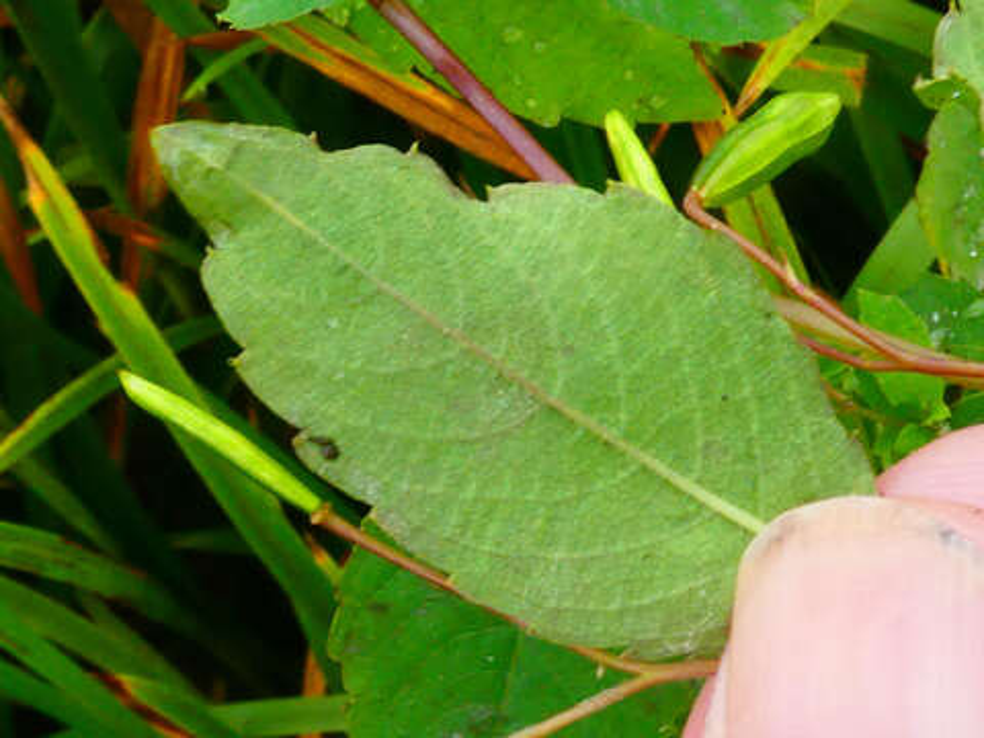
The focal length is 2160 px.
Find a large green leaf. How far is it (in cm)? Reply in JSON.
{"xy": [519, 376], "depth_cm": 21.5}
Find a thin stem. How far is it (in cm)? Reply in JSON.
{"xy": [447, 587], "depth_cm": 22.1}
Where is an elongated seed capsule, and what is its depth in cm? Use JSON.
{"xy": [765, 146], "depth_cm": 23.9}
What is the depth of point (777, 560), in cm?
21.7
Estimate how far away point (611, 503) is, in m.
0.219
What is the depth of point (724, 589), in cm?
22.5
